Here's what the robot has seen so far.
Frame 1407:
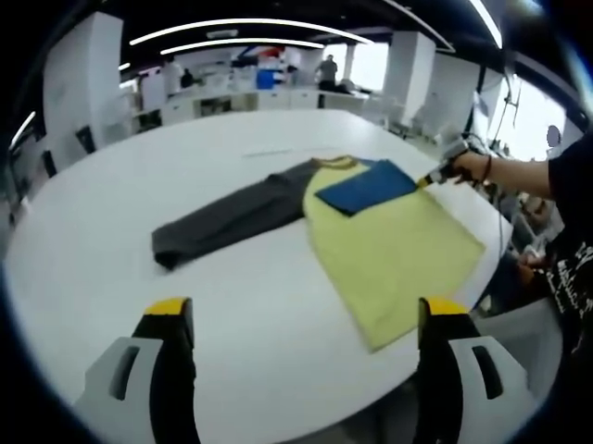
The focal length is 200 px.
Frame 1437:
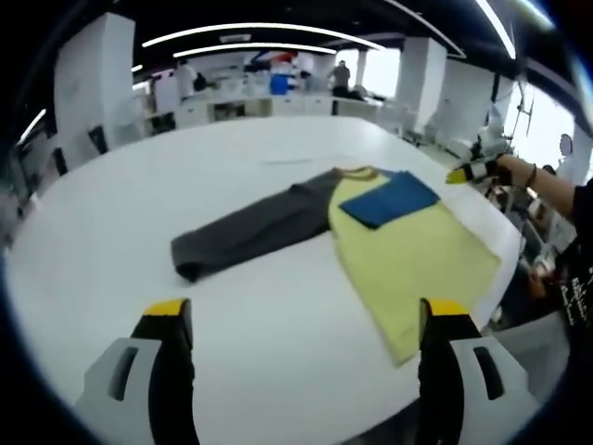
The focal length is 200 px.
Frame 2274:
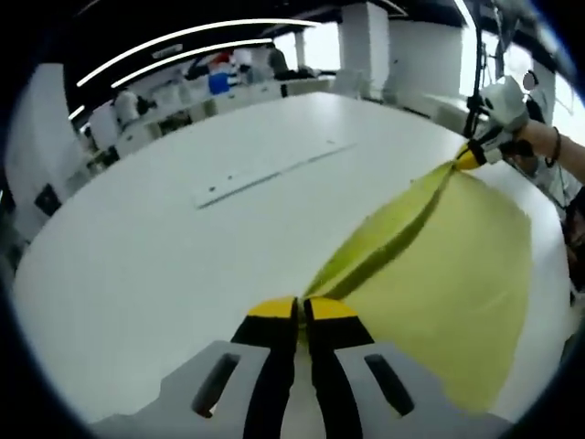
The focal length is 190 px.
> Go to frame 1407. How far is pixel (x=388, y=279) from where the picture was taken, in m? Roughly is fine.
0.26 m from the camera.
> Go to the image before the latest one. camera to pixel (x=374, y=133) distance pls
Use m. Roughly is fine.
I'd estimate 0.89 m.
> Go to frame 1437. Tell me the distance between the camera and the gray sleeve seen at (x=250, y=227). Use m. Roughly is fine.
The gray sleeve seen at (x=250, y=227) sits about 0.32 m away.
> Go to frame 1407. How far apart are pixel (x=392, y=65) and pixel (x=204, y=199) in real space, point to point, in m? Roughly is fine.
About 4.98 m, straight-line.
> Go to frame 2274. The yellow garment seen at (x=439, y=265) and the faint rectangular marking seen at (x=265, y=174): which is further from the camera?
The faint rectangular marking, I'd say.
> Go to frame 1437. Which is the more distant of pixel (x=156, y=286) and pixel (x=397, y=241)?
Looks like pixel (x=397, y=241).
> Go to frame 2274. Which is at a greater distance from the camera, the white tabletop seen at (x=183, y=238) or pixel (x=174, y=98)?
Pixel (x=174, y=98), it's more distant.
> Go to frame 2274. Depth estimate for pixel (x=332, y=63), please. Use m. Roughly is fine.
About 3.83 m.
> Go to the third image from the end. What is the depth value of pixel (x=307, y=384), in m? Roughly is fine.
0.15 m, roughly.
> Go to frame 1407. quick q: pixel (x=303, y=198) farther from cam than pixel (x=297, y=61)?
No.
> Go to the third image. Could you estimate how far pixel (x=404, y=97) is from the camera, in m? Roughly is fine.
About 3.49 m from the camera.
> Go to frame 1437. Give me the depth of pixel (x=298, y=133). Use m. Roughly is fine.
Roughly 0.74 m from the viewpoint.
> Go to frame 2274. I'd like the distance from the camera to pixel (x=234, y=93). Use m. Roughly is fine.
Pixel (x=234, y=93) sits about 1.67 m away.
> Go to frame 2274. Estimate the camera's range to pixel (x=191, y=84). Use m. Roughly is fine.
Maybe 1.46 m.
